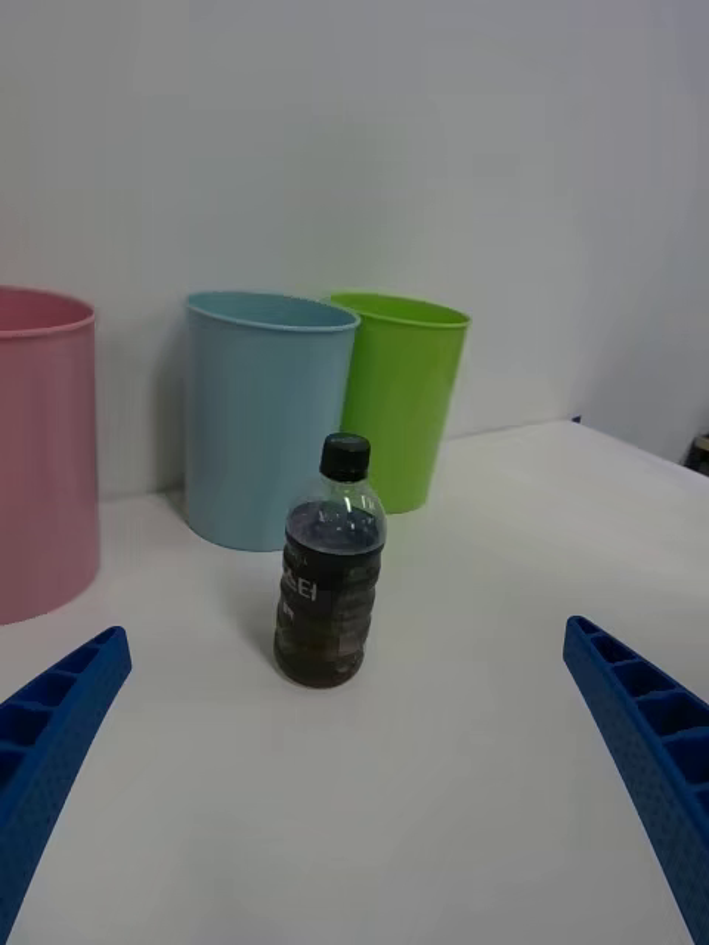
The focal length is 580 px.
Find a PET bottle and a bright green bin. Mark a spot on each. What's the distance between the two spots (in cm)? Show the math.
PET bottle: pixel (330, 569), depth ≈ 37.3 cm
Bright green bin: pixel (399, 393), depth ≈ 60.0 cm
Offset across the image ≈ 15.8 cm
Depth offset = 60.0 - 37.3 = 22.7 cm
Straight-line distance = √(offset across the image² + depth offset²) = √(15.8² + 22.7²) = 27.7 cm
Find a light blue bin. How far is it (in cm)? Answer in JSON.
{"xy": [268, 417], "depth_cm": 50.3}
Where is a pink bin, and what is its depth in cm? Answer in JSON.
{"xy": [37, 443], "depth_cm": 39.4}
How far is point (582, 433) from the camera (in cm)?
100.2
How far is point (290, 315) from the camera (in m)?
0.601
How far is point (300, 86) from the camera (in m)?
0.549
